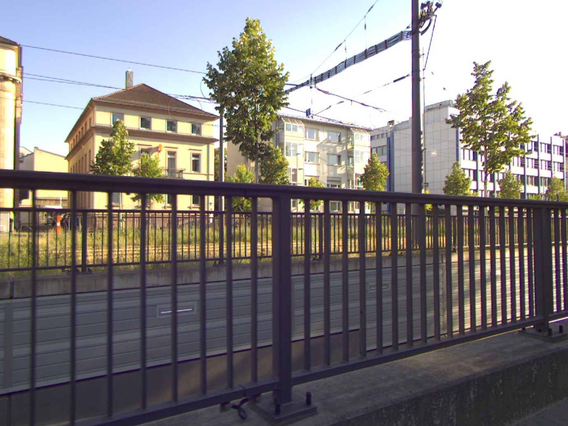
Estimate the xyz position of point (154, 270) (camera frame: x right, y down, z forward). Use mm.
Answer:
(-2220, 943, 6736)

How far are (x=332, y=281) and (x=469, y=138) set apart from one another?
32.8ft

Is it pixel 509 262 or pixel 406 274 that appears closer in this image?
pixel 509 262

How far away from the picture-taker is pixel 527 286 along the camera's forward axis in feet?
10.9

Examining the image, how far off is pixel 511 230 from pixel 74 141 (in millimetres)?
51006

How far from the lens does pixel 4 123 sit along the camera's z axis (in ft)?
110

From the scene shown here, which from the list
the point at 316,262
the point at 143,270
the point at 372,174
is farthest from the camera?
the point at 372,174

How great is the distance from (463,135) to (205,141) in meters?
33.0

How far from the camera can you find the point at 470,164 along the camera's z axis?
73.4 m

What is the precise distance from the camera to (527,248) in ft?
11.0

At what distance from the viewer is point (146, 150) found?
40.8m

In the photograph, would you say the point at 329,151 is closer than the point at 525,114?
No

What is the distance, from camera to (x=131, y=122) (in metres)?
39.7

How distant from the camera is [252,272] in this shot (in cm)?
793

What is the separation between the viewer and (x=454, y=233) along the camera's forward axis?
106 inches

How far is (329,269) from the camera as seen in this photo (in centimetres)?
893

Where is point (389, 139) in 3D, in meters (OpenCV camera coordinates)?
(20.54, -13.89, 81.94)

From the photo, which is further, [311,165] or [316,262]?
[311,165]

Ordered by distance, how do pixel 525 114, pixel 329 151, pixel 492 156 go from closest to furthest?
pixel 525 114
pixel 492 156
pixel 329 151

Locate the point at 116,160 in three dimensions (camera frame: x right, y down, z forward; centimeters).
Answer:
(-884, -267, 2058)

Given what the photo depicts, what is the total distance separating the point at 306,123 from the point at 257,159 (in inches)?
1747

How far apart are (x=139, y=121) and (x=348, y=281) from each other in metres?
42.0

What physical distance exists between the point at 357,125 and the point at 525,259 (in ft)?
184
